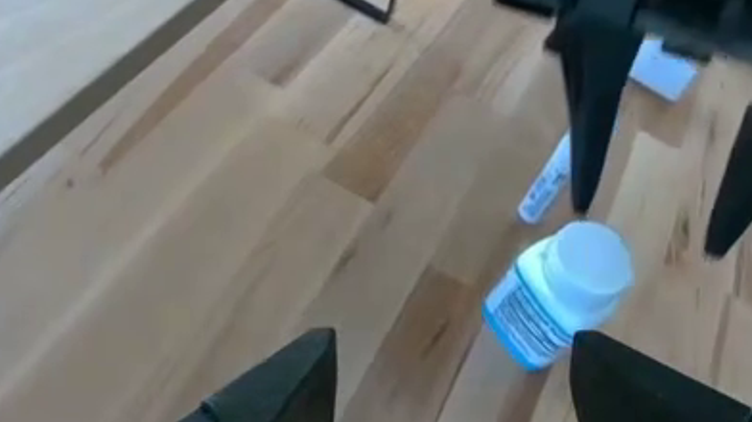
- After a pan to centre the white cap @ (589, 275) that stops halfway, on which side of centre does the white cap @ (589, 275) remain, right or left?
- Right
- With pixel x increasing to the right, is the image centre's x minus the white cap @ (589, 275)'s x-coordinate negative or positive?
- Negative
